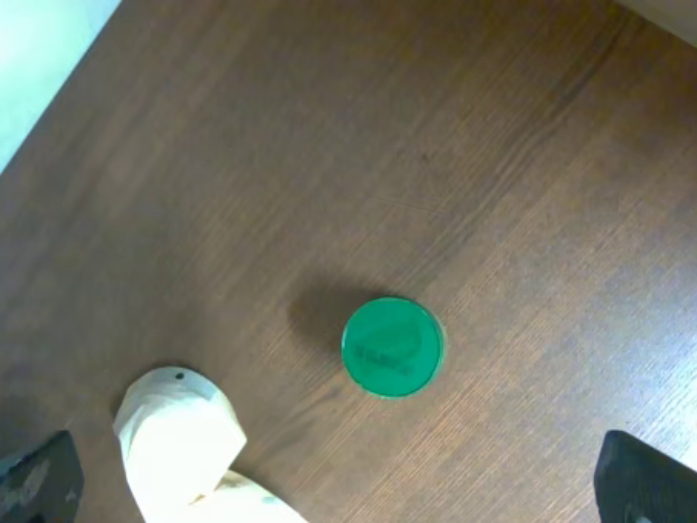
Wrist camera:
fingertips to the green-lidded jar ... 0.24 m
